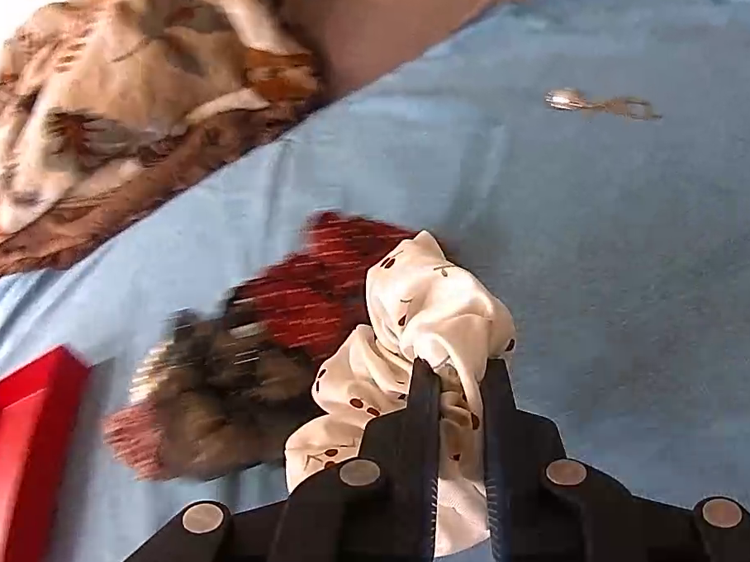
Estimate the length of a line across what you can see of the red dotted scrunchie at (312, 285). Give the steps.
Physical size ≈ 8.0 cm
Edge pixels: (270, 335), (387, 223)
Size in the image = sqrt((387 - 270)^2 + (335 - 223)^2) = 162 px
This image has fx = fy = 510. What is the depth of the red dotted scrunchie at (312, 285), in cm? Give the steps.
Distance from the camera = focal length * physical size / size in the image = 510 * 8.0 / 162 = 25.2 cm
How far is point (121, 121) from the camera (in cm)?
47.7
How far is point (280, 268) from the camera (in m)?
0.241
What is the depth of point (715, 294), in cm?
19.2
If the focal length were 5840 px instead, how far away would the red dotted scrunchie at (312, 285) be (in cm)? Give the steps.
Distance from the camera = focal length * physical size / size in the image = 5840 * 8.0 / 162 = 288.4 cm
